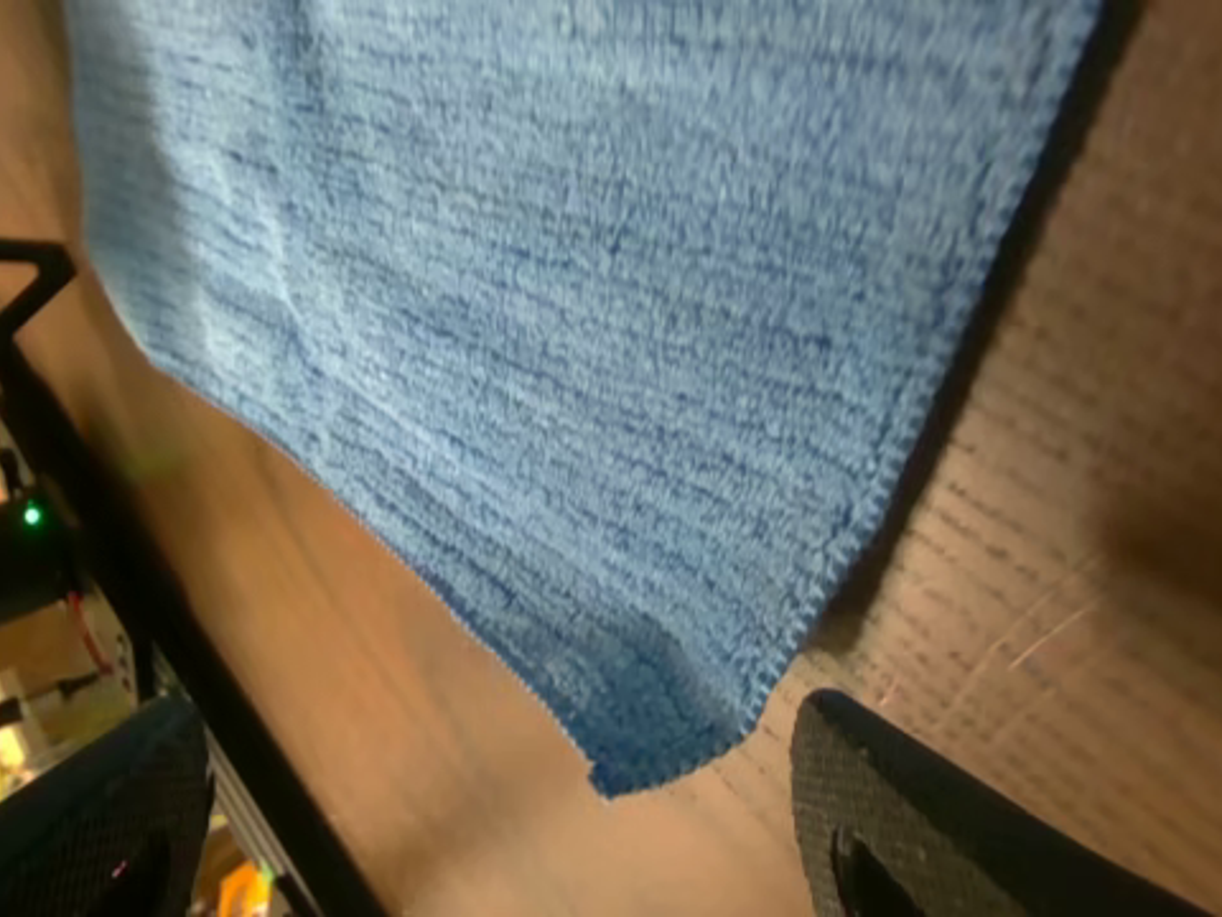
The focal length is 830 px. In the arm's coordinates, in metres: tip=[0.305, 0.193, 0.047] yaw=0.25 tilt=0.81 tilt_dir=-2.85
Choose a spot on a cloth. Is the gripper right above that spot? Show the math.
Cloth: pixel (556, 250)
Where the gripper would land: (758, 561)
Offset right in the picture ≈ -0.048 m
Offset up in the picture ≈ 0.041 m
Picture right, in the arm's axes = (cos(yaw), sin(yaw)) = (cos(0.25), sin(0.25)) = (0.969, 0.247)
Picture up, in the arm's axes = (-sin(yaw), cos(yaw)) = (-0.247, 0.969)
Move = offset right × picture right + offset up × picture up = -0.048 × (0.969, 0.247) + 0.041 × (-0.247, 0.969) = (-0.057, 0.028) m
New position = tip + move = (0.305, 0.193) + (-0.057, 0.028) = (0.248, 0.221) m
Distance to move = √((-0.057)² + 0.028²) = 0.064 m
Lined up (within 0.02 m)? 0.064 ≥ 0.02, so no
